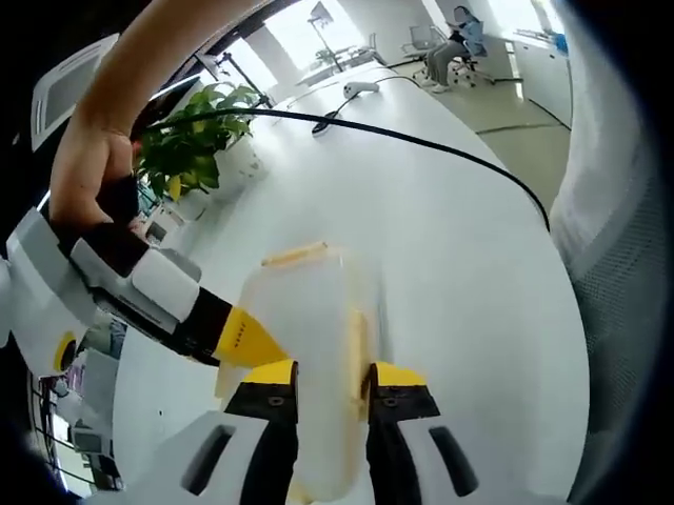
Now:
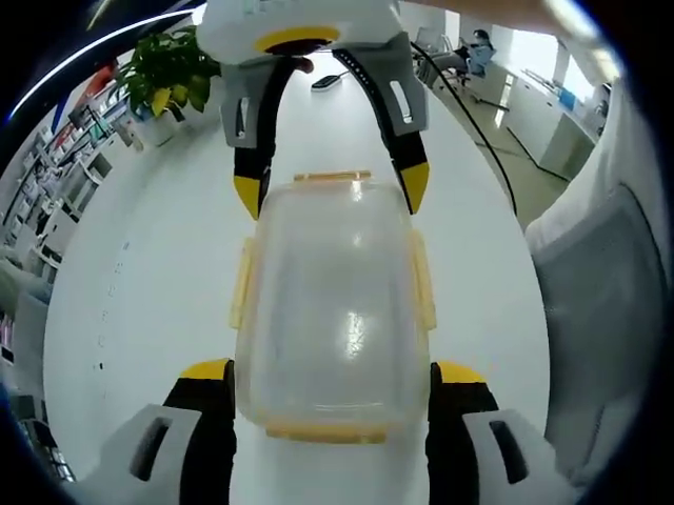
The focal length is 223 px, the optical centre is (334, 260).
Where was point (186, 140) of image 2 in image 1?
[217, 209]
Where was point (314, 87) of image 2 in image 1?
[315, 132]
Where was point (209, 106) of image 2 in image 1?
[223, 180]
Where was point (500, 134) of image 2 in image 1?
[526, 108]
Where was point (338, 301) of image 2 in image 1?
[310, 377]
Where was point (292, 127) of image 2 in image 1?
[295, 186]
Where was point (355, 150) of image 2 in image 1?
[350, 198]
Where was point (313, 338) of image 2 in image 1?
hidden
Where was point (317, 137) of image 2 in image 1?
[316, 191]
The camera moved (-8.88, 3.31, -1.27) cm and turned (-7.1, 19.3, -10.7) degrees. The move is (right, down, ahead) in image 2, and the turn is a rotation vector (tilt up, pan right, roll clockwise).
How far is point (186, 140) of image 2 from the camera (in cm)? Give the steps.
In image 1: (217, 209)
Lens distortion: too large to triangulate
Estimated depth ≈ 41.3 cm
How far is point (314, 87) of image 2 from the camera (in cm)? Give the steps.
In image 1: (315, 132)
Lens distortion: too large to triangulate
Estimated depth ≈ 44.1 cm
